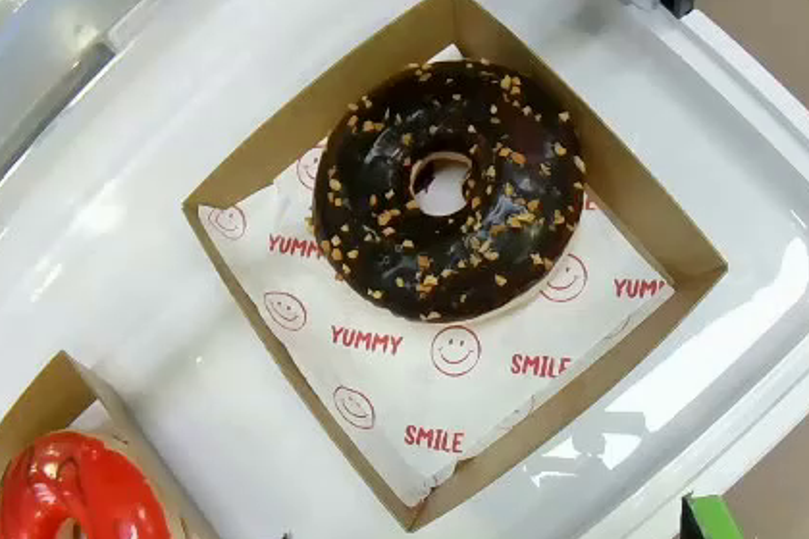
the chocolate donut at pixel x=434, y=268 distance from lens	21.3 cm
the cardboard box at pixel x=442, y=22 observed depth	24.2 cm
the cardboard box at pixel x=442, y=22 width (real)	13.8 cm
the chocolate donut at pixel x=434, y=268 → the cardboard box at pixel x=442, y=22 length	9.8 cm
